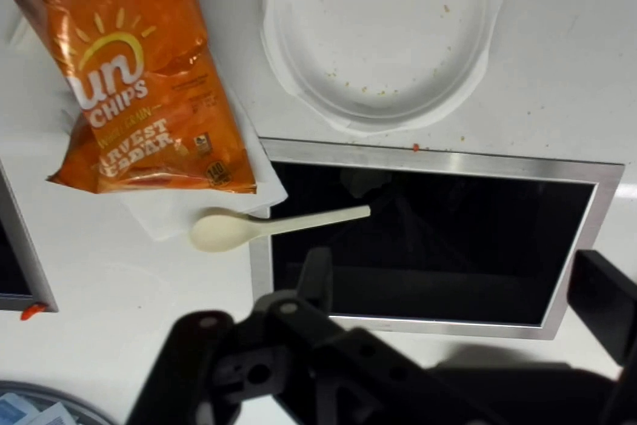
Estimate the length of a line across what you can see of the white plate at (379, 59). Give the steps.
Real size ≈ 14.4 cm
Edge pixels: (271, 67), (486, 67)
Size in the image = 486 - 271 = 215 px
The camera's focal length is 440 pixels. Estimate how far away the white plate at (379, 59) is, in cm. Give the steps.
Depth = focal length × real size / size in the image = 440 × 14.4 / 215 = 29.5 cm
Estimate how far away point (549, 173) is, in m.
0.341
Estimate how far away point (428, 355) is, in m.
0.441
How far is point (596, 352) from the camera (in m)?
0.444
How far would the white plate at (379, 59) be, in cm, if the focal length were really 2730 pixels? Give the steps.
Depth = focal length × real size / size in the image = 2730 × 14.4 / 215 = 182.8 cm
